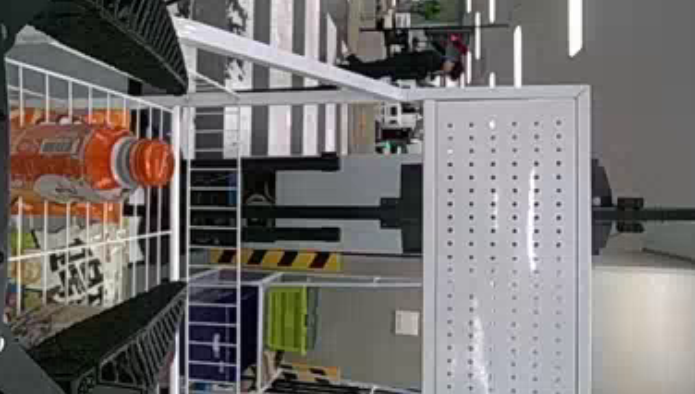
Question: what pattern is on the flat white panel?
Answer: rows of small round holes

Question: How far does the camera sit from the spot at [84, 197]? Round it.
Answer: roughly 1 foot

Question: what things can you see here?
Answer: an orange bottle, wire basket, black gripper fingers, white perforated panel, green and dark blue bins, a person, ceiling lights

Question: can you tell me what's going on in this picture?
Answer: it's a sideways view of a white wire rack with an orange bottle between two black gripper fingers, and a big indoor space with a person in the background.

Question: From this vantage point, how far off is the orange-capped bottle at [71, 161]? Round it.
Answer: roughly 1 foot

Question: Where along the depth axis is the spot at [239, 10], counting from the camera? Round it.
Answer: roughly 9 feet

